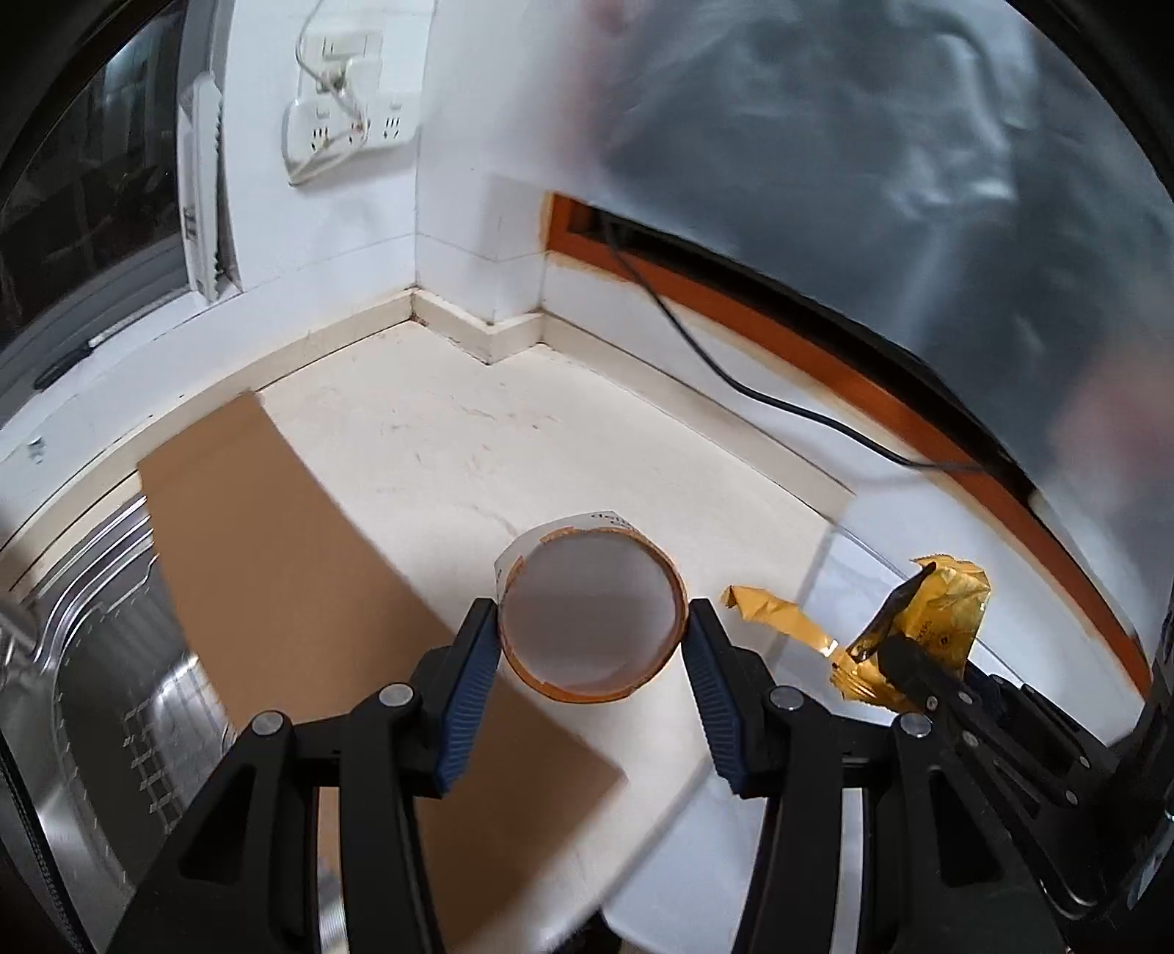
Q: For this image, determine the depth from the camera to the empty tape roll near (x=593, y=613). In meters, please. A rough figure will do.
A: 0.11 meters
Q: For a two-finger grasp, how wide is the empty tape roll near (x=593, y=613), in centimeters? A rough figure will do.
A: 5 centimeters
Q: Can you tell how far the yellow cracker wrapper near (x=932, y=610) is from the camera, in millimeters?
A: 124 millimeters
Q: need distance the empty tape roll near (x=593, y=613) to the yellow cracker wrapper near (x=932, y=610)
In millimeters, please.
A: 125 millimeters
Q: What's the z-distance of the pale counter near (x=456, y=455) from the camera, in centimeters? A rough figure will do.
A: 38 centimeters
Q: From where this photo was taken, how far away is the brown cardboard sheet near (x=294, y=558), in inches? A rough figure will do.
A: 11 inches
